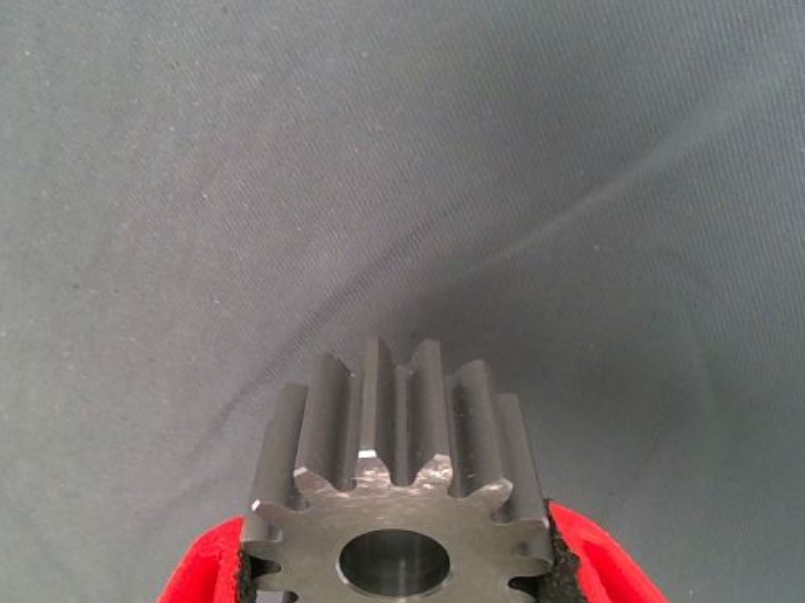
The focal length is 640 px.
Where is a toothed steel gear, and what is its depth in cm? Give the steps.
Position in the image: (399, 517)
Opposite edges: (243, 535), (531, 460)
Span in the image = sqrt((531 - 243)^2 + (535 - 460)^2) = 298 px
Actual span ≈ 4.0 cm
Distance from the camera = focal length * actual span / span in the image = 640 * 4.0 / 298 = 8.6 cm
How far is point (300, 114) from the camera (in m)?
0.15
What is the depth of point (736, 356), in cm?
17.3
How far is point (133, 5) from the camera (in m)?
0.14
